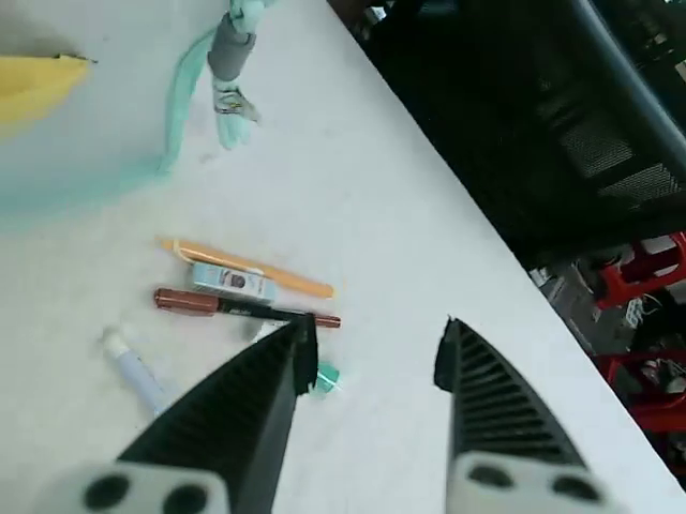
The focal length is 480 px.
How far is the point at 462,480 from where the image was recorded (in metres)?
0.077

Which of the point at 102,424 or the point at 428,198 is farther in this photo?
the point at 428,198

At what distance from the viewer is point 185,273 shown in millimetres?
339

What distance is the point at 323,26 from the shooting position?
51.2cm

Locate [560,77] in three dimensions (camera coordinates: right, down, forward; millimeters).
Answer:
(226, -197, 531)

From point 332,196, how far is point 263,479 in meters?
0.354

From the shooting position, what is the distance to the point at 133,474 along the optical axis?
7.6 centimetres

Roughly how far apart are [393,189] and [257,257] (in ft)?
0.552

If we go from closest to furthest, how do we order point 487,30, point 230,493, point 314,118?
point 230,493, point 314,118, point 487,30

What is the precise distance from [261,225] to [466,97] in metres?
0.399

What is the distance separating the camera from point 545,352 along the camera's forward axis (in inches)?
19.68

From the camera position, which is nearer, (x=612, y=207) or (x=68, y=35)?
(x=68, y=35)

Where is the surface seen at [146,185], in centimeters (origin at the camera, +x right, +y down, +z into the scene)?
(-14.9, -5.1, 34.8)

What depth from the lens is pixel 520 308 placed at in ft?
1.656

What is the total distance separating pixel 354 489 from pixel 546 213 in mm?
485

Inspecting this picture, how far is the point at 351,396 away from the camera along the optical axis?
369 mm

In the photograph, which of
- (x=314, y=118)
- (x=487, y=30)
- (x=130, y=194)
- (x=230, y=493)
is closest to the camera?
(x=230, y=493)

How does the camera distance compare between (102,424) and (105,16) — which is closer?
(102,424)

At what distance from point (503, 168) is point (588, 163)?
0.122 m

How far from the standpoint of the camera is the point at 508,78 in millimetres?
587

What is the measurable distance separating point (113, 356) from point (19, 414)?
2.16 inches

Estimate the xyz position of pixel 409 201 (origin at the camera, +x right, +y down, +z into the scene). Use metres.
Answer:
(0.056, -0.055, 0.480)

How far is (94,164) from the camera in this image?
33.5 centimetres
